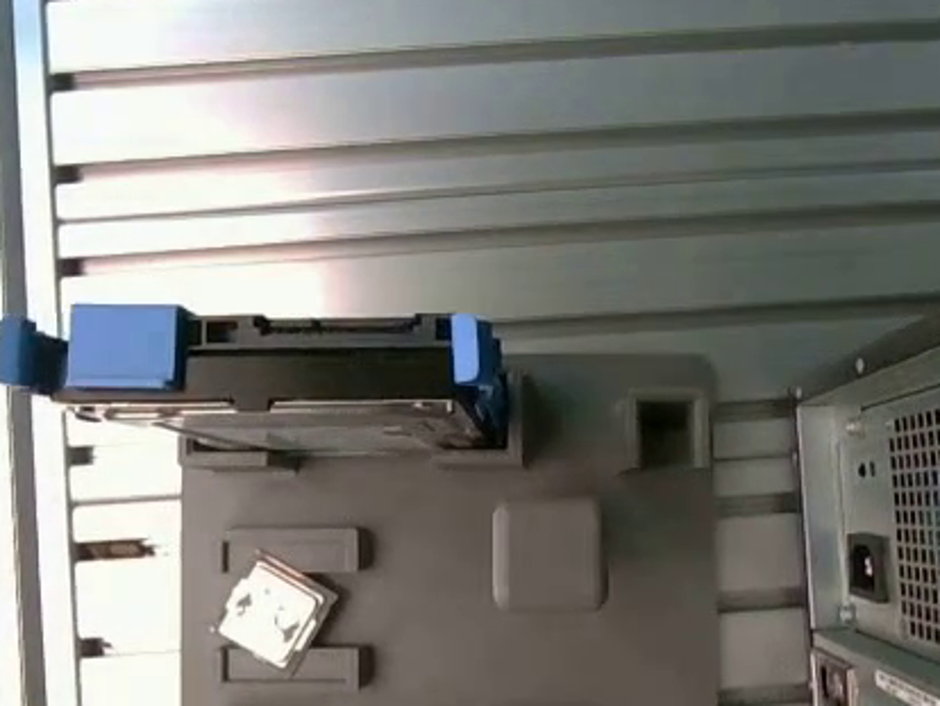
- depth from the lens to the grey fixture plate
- 37.0 cm
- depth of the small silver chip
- 35.1 cm
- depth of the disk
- 21.9 cm
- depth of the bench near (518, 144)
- 38.0 cm
